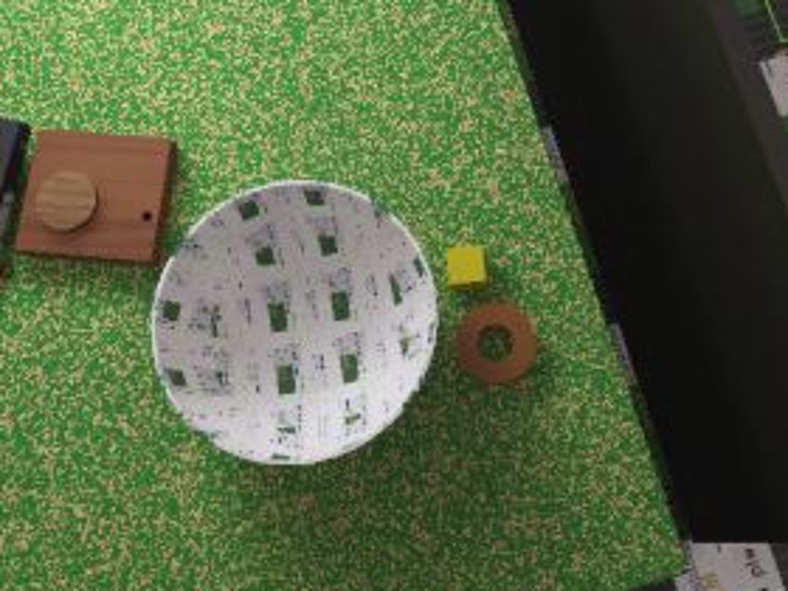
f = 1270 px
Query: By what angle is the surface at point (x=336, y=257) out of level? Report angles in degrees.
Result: 41°
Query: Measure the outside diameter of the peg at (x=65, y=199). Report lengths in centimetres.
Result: 5cm
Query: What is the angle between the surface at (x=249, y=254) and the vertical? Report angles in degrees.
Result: 40°
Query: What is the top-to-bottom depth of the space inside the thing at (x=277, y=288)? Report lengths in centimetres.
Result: 10cm
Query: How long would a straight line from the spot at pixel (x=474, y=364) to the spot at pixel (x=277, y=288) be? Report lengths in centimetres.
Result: 19cm
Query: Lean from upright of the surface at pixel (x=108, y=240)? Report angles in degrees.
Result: 89°
